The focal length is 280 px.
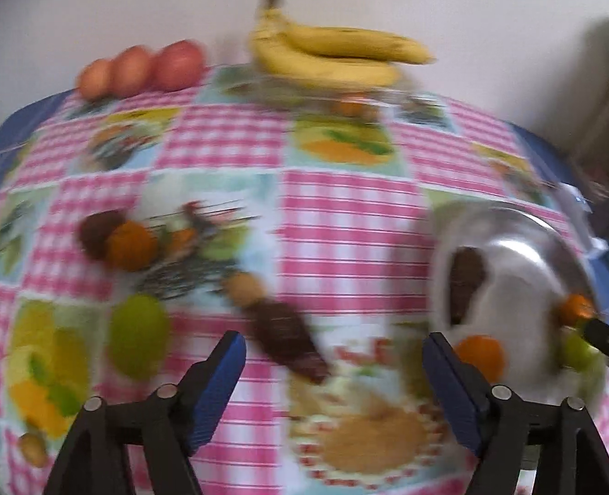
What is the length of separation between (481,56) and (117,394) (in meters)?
0.593

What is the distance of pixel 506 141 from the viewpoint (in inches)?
13.53

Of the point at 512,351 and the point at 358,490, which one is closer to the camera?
the point at 358,490

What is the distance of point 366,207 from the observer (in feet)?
0.724

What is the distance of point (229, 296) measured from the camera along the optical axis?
166 millimetres

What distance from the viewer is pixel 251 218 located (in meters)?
0.207

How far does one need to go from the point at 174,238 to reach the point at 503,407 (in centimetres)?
21.3

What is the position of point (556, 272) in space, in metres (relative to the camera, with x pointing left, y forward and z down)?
(-0.261, 0.206, 0.024)

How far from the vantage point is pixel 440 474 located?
122mm

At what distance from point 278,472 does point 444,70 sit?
0.527m

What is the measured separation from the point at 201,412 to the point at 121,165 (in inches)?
9.90

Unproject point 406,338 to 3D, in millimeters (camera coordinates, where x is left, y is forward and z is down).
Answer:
(-67, 173, 61)

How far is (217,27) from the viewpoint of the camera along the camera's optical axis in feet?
1.023

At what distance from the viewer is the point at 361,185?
0.232 meters

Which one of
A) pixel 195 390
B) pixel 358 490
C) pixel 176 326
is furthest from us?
pixel 176 326

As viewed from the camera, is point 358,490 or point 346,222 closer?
point 358,490

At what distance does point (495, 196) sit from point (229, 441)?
0.322 meters

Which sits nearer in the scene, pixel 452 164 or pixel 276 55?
pixel 276 55

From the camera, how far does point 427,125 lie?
0.321m

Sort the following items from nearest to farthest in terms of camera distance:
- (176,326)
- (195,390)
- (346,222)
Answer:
(195,390)
(176,326)
(346,222)

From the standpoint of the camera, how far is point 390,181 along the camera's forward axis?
239 millimetres

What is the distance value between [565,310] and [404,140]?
0.823 ft

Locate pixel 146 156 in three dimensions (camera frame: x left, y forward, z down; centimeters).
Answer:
(15.4, 23.2, -8.8)
